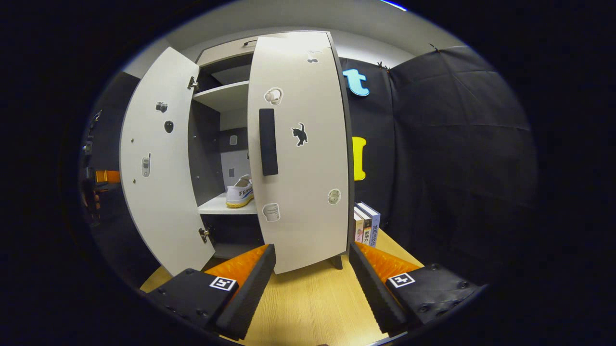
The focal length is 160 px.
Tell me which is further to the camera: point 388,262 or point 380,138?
point 380,138

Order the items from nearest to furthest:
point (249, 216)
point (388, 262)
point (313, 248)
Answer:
point (388, 262) < point (313, 248) < point (249, 216)

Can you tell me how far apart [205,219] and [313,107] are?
21.41 inches

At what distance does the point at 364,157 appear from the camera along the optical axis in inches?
38.48

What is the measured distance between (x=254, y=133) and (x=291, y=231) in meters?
0.281

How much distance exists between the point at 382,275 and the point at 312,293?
1.553 feet

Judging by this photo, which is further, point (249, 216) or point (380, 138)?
point (380, 138)

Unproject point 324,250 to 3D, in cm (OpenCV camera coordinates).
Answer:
(5.0, 26.3, 43.5)

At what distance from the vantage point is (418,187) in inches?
33.48

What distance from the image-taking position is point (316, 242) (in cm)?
41.5

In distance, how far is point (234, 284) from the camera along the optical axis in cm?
6.1

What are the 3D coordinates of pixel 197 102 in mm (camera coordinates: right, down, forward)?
(-421, -319, 399)

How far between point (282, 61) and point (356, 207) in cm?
68.5

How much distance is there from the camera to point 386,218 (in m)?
1.102

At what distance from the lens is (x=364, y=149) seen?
969 mm

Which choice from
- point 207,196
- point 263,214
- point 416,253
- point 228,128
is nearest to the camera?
point 263,214

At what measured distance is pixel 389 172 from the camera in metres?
1.042

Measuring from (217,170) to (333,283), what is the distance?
0.705m

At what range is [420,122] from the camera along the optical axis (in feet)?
2.471

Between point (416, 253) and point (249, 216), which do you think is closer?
point (249, 216)

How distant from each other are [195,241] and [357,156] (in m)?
0.995

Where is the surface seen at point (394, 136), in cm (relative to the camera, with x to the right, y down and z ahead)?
(64.9, -34.6, 100.5)

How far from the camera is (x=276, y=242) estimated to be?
35.5 centimetres
